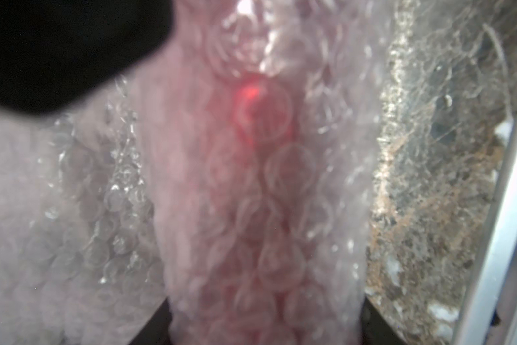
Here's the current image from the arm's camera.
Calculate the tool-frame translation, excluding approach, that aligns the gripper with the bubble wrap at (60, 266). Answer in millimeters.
126 mm left / 33 mm down.
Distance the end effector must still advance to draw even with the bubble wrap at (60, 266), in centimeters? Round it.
Approx. 3 cm.
